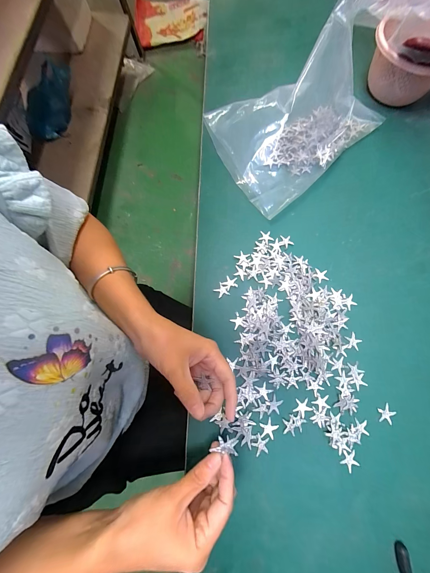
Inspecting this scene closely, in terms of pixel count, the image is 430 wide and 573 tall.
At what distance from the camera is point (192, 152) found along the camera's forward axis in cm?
124.8

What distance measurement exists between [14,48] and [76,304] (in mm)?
1374

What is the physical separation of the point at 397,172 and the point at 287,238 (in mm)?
244

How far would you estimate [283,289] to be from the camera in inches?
13.67

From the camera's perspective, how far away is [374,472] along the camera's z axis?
0.291 metres

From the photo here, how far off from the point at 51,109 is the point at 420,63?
135.4 centimetres

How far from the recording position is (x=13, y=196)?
0.215m

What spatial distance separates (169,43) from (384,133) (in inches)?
72.43

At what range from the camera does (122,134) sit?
1.372 m

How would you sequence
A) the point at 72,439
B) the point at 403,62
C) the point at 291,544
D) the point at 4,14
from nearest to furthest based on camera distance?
the point at 72,439 < the point at 291,544 < the point at 403,62 < the point at 4,14

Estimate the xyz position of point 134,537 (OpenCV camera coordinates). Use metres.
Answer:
(-0.061, 0.199, 0.216)

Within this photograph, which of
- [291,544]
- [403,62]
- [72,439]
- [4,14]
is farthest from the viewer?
[4,14]

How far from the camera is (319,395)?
313mm

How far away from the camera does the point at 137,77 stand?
1.494 metres

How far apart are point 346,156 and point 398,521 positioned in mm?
520

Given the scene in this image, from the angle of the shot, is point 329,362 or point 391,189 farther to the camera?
point 391,189

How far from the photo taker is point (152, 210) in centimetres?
121.5

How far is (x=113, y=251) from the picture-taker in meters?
0.337

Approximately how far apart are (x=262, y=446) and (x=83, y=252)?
329 mm

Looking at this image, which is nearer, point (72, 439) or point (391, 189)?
point (72, 439)

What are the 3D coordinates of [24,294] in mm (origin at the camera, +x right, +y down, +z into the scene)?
(-134, 3, 192)

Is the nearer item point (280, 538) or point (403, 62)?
point (280, 538)

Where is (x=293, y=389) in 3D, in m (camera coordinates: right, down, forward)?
(0.109, 0.133, 0.318)
